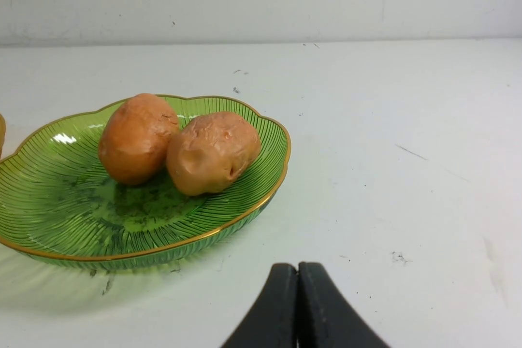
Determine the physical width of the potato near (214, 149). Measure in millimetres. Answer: 86 mm
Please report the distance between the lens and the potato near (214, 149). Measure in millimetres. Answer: 359 mm
